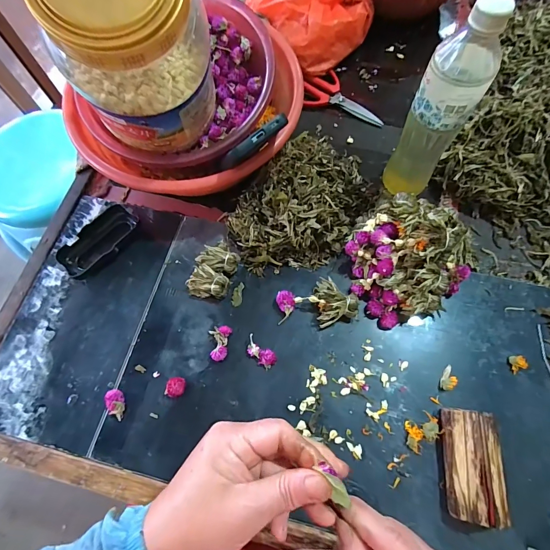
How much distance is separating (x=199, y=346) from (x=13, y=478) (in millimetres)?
962

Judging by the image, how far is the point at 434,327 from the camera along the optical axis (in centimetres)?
40.6

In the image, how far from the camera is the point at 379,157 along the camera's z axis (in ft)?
1.683

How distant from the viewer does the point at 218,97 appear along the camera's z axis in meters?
0.441

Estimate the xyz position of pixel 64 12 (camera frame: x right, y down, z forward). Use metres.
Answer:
(-0.151, -0.188, 0.241)

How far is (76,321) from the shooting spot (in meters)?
0.420

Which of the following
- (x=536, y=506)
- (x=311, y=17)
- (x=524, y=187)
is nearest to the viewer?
(x=536, y=506)

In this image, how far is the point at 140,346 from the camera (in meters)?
0.408

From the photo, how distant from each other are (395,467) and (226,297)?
26.4 centimetres

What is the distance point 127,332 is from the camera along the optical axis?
41.3cm

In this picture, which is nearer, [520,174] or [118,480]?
[118,480]

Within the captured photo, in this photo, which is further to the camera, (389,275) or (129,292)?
(129,292)

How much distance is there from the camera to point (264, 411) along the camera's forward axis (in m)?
0.376

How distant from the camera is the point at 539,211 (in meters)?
0.450

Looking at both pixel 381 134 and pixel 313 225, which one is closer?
pixel 313 225

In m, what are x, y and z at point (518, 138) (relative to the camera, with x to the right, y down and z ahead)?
(0.312, -0.175, 0.432)

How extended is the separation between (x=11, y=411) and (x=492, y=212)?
651 millimetres

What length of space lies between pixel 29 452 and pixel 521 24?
898 millimetres

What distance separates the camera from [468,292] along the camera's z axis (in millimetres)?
417

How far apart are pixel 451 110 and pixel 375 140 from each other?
19.2 centimetres

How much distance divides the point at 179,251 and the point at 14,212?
57.4 centimetres

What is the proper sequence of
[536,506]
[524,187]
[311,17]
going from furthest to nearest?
[311,17] → [524,187] → [536,506]

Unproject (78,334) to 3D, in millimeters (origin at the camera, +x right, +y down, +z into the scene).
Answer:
(-241, 73, 414)
